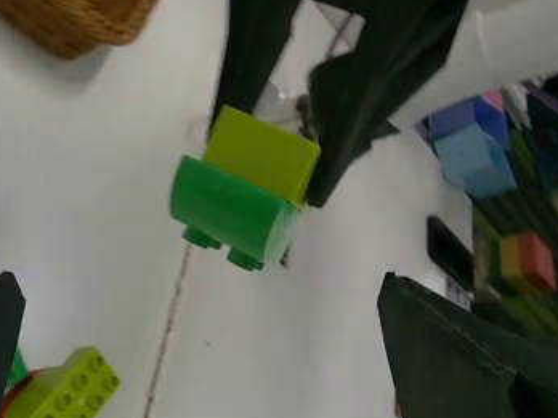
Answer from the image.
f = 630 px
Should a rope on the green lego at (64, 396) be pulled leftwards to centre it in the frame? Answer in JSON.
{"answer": "no"}
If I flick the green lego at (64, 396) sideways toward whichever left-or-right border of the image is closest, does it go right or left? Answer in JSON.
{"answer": "left"}
